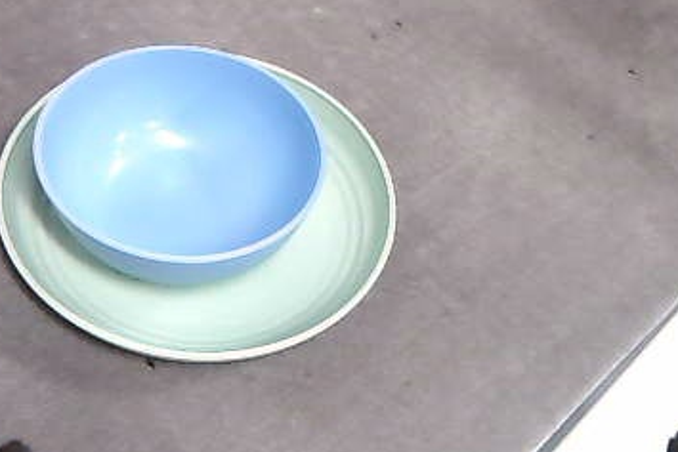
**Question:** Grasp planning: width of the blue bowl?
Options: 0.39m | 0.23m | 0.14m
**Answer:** 0.14m

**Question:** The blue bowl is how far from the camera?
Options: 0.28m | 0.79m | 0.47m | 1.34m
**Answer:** 0.47m

